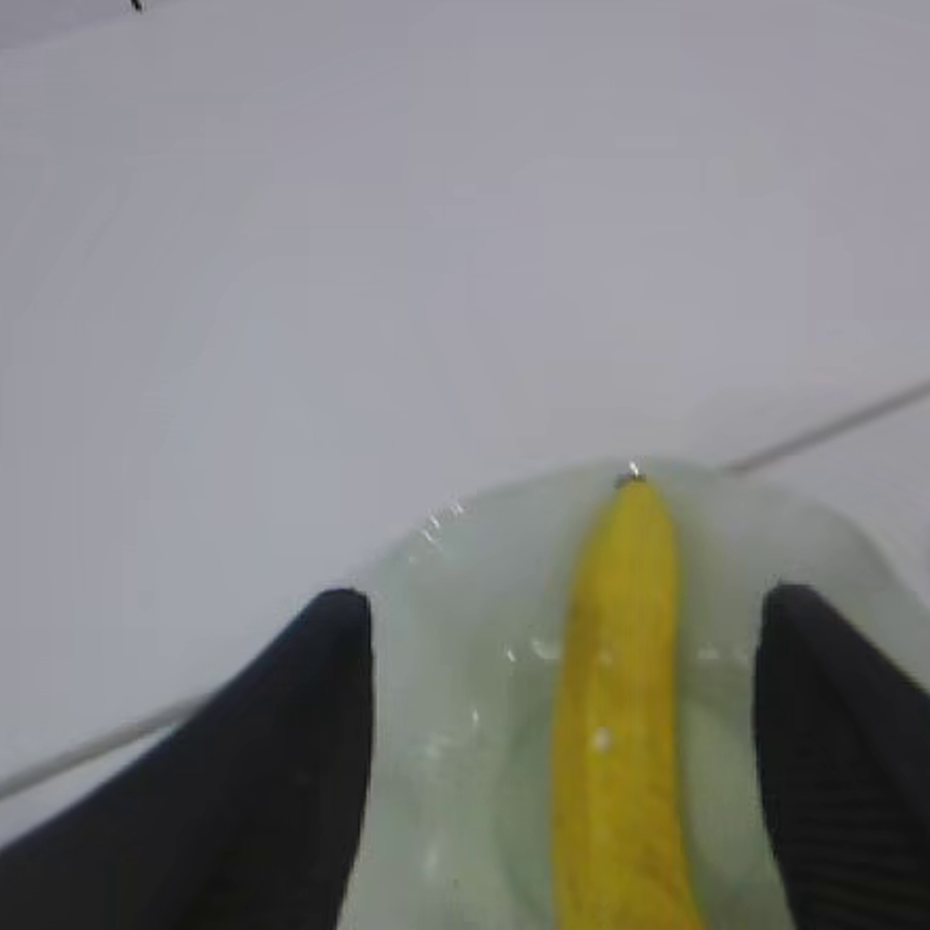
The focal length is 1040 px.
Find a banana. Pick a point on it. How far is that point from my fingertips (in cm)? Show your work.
Where the fingertips would meet: at (564, 661), depth ≈ 12.0 cm
Banana: at (617, 763), depth ≈ 32.1 cm
Forward = object depth - fingertip depth = 32.1 - 12.0 = 20.1 cm
Right of the fingertips ≈ 2.0 cm
Down from the fingertips ≈ 8.4 cm
Distance = √(forward² + right² + down²) = √(20.1² + 2.0² + 8.4²) = 21.9 cm
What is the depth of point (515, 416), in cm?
47.3
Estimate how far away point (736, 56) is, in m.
0.646
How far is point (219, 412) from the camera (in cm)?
49.6
